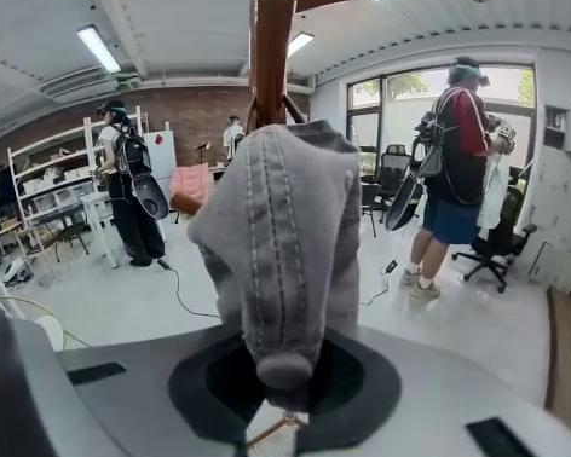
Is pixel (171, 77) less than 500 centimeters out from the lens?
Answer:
Yes
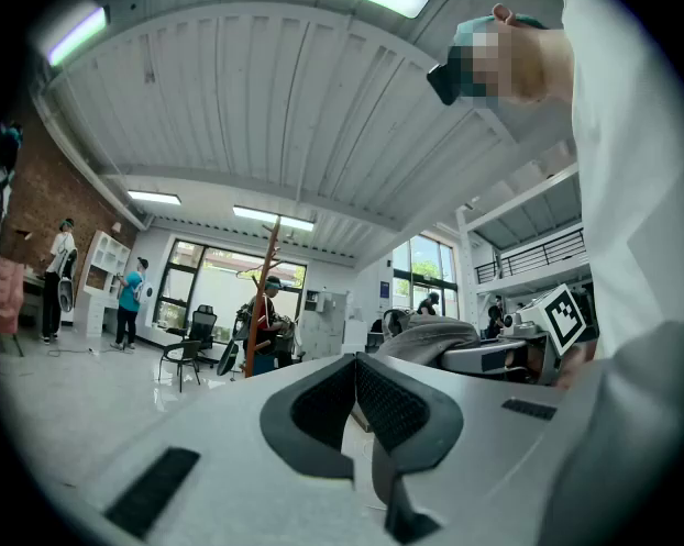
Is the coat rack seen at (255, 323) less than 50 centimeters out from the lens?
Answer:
No
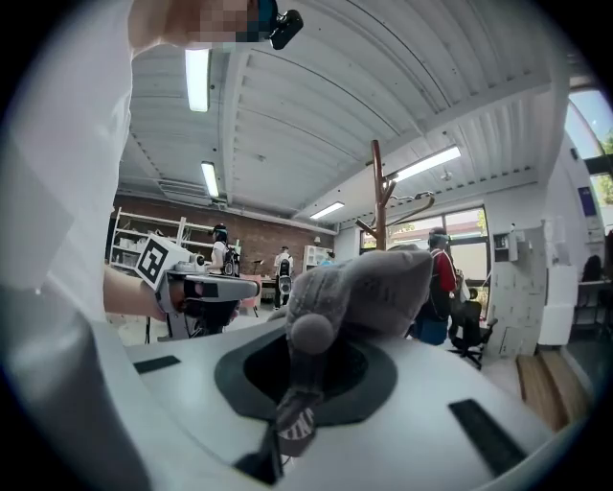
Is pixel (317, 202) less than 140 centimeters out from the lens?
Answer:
No
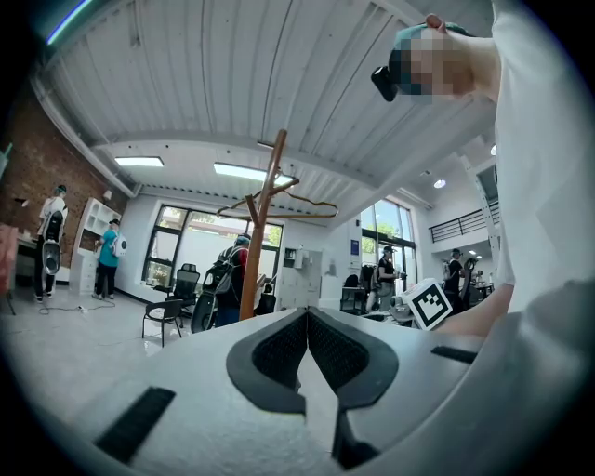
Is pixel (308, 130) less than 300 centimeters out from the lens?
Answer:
Yes
